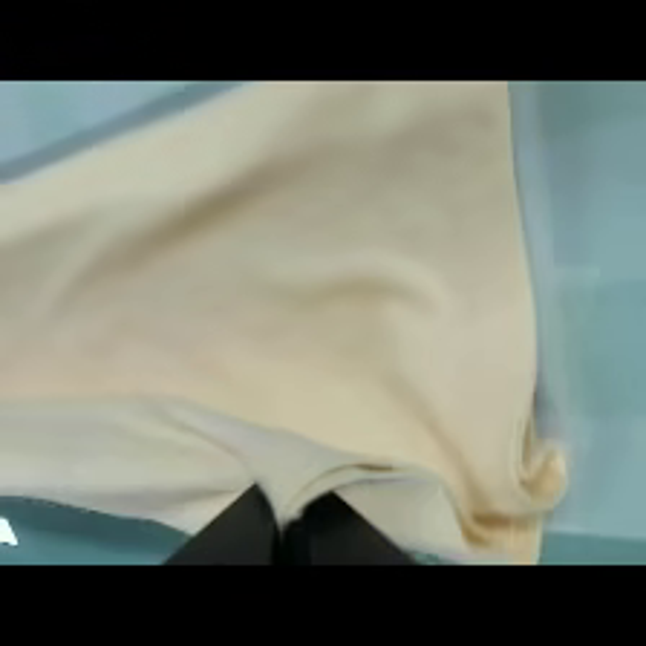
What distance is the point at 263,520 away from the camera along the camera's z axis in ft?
0.51

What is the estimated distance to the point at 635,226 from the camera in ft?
0.64

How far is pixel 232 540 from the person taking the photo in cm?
14.2

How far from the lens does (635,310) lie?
20.2 cm

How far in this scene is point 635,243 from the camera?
7.73 inches

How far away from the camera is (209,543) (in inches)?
5.53

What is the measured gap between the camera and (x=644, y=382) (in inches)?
8.14

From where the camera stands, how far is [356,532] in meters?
0.15
